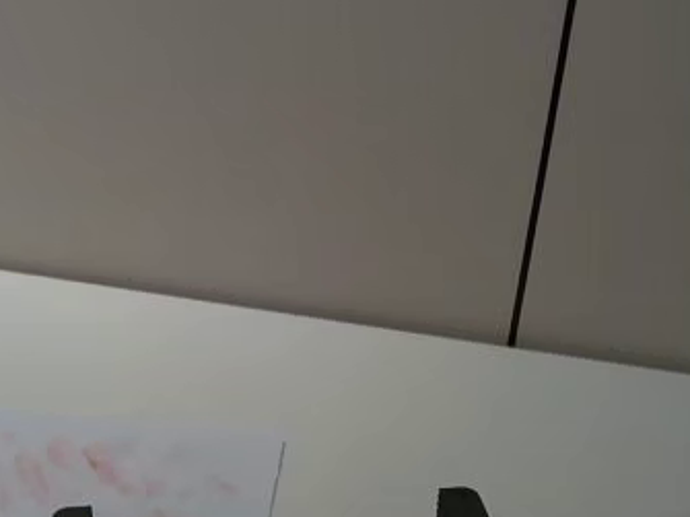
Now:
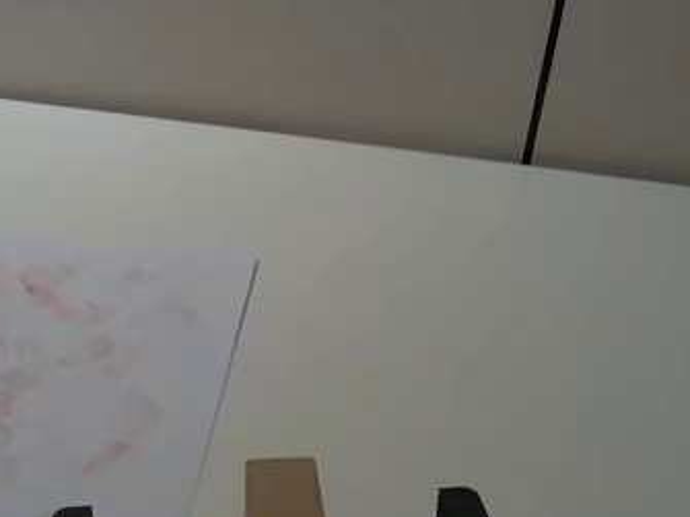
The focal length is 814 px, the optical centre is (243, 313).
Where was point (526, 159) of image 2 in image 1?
[511, 341]
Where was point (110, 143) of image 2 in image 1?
[153, 324]
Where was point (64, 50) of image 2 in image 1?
[113, 241]
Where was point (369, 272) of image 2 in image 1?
[381, 450]
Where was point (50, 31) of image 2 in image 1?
[102, 226]
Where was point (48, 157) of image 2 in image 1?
[100, 337]
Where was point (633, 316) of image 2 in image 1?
[605, 492]
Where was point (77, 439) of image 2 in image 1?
out of view
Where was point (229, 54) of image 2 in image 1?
[256, 250]
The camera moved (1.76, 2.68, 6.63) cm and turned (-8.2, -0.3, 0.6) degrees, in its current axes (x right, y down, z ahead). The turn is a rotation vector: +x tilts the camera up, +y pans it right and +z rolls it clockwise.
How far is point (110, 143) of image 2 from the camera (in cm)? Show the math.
Same point in image 1: (153, 324)
Lens distortion: small
With the camera's turn undone = (153, 324) rotated by (8.2, 0.3, -0.6) degrees = (156, 208)
Disparity in y = 208 - 143 = 65 px
Pixels from centre = 208 - 313 = -105 px
Depth = (focal length * move down - pixels from centre * move ahead) / disparity = (814 * 2.68 - (-105) * 6.63) / 65 = (2181.52 - (-696.15)) / 65 = 2877.67 / 65 = 44.3 cm
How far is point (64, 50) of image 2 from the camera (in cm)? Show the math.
Same point in image 1: (113, 241)
Lens distortion: small
With the camera's turn undone = (113, 241) rotated by (8.2, 0.3, -0.6) degrees = (113, 123)
Disparity in y = 123 - 50 = 73 px
Pixels from centre = 123 - 313 = -190 px
Depth = (focal length * move down - pixels from centre * move ahead) / disparity = (814 * 2.68 - (-190) * 6.63) / 73 = (2181.52 - (-1259.7)) / 73 = 3441.22 / 73 = 47.1 cm
